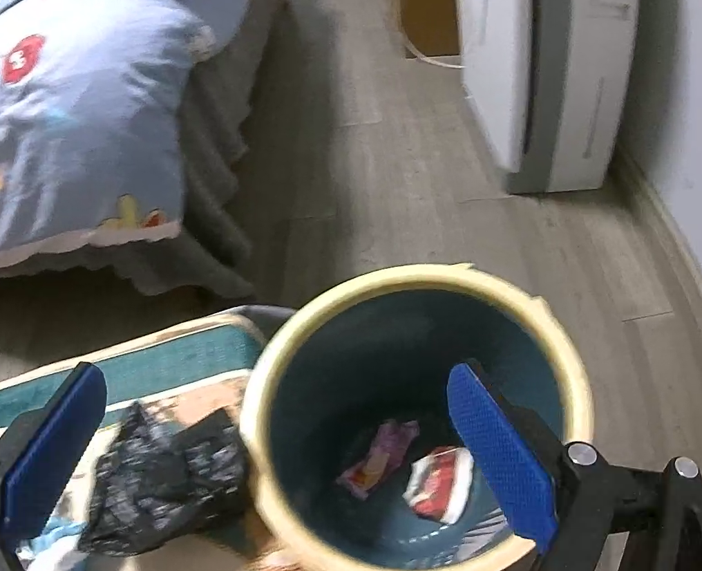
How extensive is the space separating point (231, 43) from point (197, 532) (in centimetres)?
87.4

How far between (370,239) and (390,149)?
0.886 ft

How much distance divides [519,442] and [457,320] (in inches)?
12.11

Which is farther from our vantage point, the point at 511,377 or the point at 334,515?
the point at 334,515

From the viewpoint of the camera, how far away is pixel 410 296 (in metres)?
0.373

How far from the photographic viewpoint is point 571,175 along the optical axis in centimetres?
73.9

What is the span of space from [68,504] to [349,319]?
31.4 centimetres

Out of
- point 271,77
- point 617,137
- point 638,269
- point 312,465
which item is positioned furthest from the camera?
point 271,77

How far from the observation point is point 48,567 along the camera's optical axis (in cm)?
20.5

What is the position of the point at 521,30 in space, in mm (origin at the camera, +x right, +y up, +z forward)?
(278, 372, 526)

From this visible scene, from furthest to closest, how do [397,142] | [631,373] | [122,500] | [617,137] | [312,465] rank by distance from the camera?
1. [397,142]
2. [617,137]
3. [631,373]
4. [312,465]
5. [122,500]

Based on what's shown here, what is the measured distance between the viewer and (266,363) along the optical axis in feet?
1.072

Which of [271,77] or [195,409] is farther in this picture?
[271,77]

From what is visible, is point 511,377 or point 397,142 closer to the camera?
point 511,377

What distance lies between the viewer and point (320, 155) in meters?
0.928

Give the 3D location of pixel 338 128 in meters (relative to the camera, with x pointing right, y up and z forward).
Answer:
(-0.022, 0.381, 0.986)

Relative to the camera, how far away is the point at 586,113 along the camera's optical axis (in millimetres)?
627

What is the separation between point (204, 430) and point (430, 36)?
1.237 metres

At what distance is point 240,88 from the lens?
0.826m

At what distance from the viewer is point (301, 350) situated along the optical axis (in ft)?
1.146

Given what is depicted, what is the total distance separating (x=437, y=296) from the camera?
0.370 metres

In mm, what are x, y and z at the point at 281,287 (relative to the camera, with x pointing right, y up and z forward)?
(-118, -3, 717)

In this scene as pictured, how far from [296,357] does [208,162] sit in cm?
39.6
